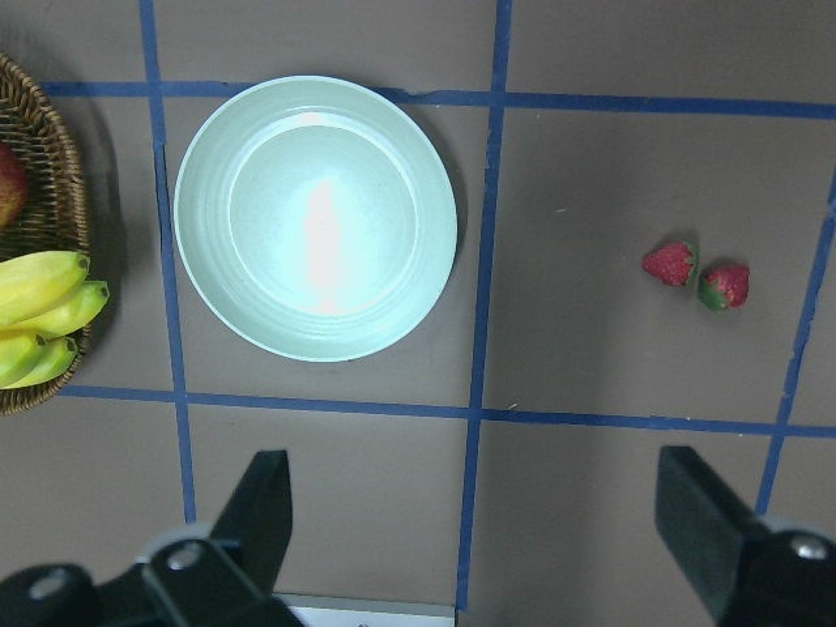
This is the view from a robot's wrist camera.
### To slide the strawberry at (674, 261) toward the centre of the photo, which side of it should you push on, left or right?
A. right
B. left
A

### Comparing the plate at (315, 205) with the strawberry at (674, 261), is it an error to call the plate at (315, 205) the smaller one?
A. no
B. yes
B

### Is this statement false or true: the strawberry at (674, 261) is smaller than the plate at (315, 205) in real life?
A. true
B. false
A

### To centre the strawberry at (674, 261), which direction would be counterproductive to pan, right or left?
A. left
B. right
A

